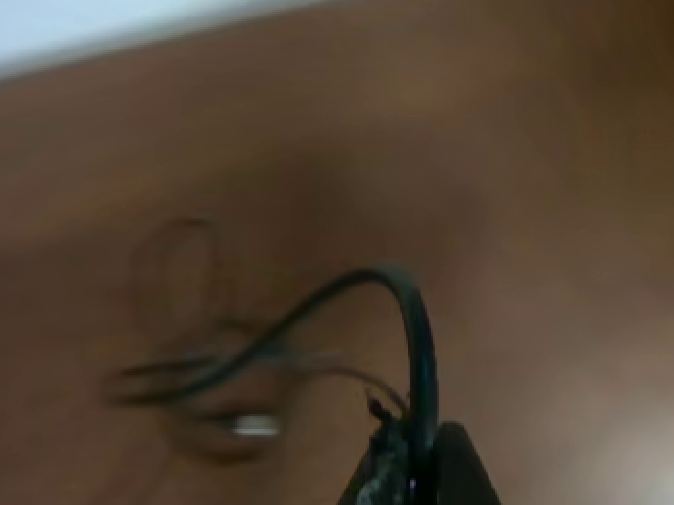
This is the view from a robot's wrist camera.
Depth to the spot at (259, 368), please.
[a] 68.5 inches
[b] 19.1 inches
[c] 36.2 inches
[b] 19.1 inches
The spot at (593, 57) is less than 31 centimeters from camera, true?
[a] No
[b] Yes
[a] No
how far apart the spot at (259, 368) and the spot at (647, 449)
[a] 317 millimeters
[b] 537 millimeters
[a] 317 millimeters
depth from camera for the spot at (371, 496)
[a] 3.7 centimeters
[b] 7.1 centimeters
[b] 7.1 centimeters
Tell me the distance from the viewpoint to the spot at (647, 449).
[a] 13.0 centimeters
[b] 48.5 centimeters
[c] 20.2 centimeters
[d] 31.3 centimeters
[b] 48.5 centimeters
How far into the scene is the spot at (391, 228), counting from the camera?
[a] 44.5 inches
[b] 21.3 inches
[b] 21.3 inches
